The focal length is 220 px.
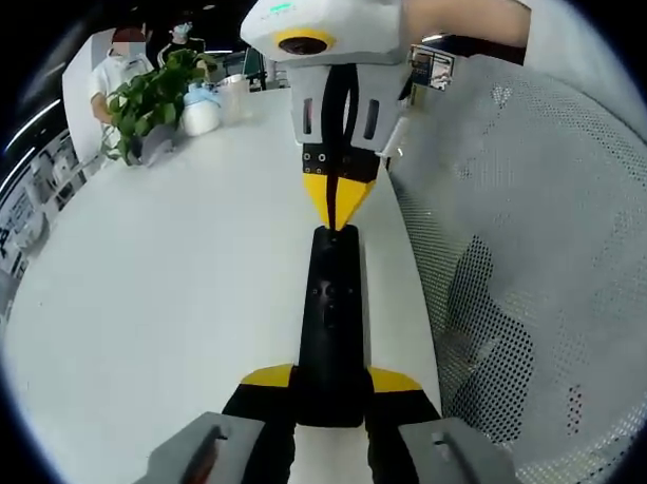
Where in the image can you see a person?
(115,65)

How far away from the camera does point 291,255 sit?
18.8cm

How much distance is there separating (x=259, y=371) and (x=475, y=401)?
0.14 meters

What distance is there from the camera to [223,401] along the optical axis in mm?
104

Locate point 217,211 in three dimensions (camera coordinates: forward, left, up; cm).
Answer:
(23.7, 12.2, 3.7)

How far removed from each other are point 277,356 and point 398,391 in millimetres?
84

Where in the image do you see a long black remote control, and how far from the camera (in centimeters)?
[329,312], 13.0 centimeters

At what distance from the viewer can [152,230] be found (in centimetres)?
22.3

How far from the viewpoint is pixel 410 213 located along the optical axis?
234 mm

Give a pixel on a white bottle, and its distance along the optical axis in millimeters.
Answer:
(202, 112), 448 millimeters

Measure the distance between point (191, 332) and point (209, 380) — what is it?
0.04 metres

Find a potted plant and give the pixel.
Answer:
(152,96)

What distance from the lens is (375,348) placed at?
12.9 centimetres

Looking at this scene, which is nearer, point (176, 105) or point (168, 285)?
point (168, 285)

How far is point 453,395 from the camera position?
111 mm

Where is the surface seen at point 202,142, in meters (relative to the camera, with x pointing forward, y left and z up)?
(0.444, 0.294, 0.244)

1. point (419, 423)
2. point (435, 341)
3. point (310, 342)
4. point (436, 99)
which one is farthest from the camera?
point (436, 99)

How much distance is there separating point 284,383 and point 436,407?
0.316 feet

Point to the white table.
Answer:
(174, 281)

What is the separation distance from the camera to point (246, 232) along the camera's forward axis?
0.21 metres

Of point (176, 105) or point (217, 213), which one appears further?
point (176, 105)

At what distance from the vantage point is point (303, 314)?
0.14 meters
